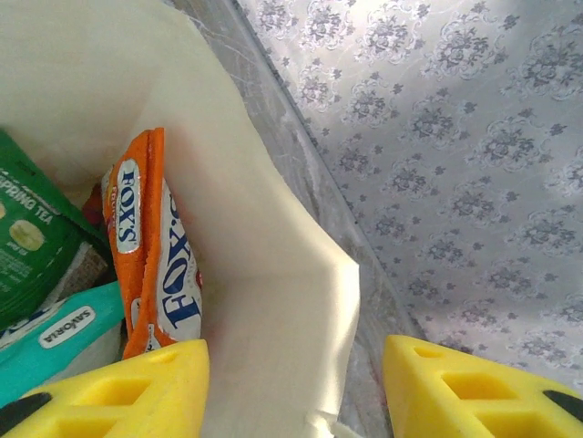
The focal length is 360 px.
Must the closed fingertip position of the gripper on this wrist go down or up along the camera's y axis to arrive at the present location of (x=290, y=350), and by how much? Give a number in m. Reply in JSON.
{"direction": "down", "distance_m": 0.021}

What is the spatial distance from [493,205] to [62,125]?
44.5 centimetres

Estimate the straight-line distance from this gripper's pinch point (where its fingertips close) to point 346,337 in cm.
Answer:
4.9

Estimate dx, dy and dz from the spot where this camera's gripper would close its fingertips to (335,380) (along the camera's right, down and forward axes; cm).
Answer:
(1.5, 2.4, 3.7)

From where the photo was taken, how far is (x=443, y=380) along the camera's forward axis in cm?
6.8

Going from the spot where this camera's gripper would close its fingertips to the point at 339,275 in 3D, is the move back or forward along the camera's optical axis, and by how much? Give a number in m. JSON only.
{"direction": "forward", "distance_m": 0.053}

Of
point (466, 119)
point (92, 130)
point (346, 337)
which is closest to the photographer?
point (346, 337)

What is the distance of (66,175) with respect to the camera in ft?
0.709

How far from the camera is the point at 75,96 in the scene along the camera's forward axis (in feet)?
0.504

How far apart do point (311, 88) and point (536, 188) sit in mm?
313

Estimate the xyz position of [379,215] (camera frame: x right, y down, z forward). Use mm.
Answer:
(133, -6, 546)

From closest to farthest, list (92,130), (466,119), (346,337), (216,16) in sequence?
(346,337) < (92,130) < (466,119) < (216,16)

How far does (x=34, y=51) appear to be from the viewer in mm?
125

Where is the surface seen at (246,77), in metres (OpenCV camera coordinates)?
(-0.063, -0.192, 0.480)

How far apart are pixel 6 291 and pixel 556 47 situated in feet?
1.514

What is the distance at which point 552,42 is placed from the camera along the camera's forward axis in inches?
12.93

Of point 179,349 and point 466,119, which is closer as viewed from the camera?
point 179,349

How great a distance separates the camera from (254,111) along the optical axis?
18.71 inches

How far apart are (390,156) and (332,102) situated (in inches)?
4.39

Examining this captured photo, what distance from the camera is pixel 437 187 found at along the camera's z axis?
0.467 m

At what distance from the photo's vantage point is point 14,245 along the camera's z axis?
174 mm

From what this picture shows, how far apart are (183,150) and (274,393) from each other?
4.56 inches

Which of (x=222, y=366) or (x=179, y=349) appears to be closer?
(x=179, y=349)

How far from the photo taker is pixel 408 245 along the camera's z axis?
1.774ft

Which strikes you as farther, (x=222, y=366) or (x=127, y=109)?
(x=222, y=366)

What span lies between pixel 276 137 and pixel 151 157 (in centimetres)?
34.3

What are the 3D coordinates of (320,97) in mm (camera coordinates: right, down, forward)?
(39, -175, 508)
